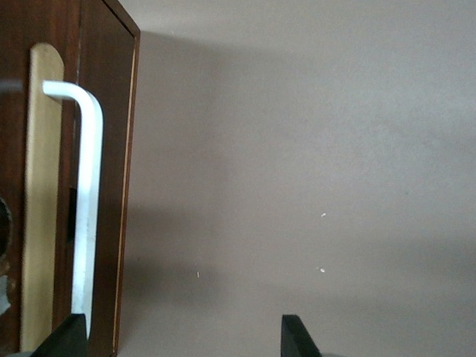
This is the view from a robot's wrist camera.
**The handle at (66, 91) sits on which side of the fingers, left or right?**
left

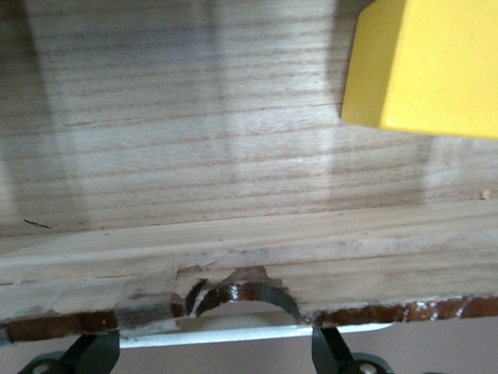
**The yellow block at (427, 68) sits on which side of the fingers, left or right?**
right

